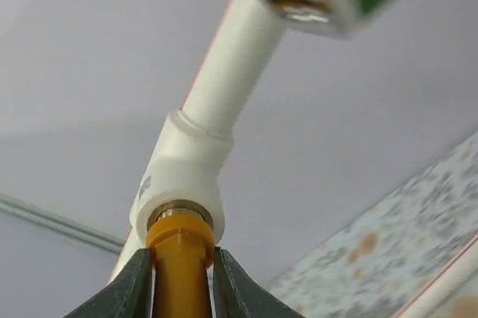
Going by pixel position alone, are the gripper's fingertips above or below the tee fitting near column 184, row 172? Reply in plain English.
The gripper's fingertips appear below the tee fitting near column 184, row 172 in the camera image.
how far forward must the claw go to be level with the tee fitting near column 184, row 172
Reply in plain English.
Along the gripper's pointing direction, the tee fitting near column 184, row 172 lies ahead of the fingertips by 3.6 cm.
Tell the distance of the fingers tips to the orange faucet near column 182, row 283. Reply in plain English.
The orange faucet near column 182, row 283 is located 3.1 cm from the end effector's fingertips.
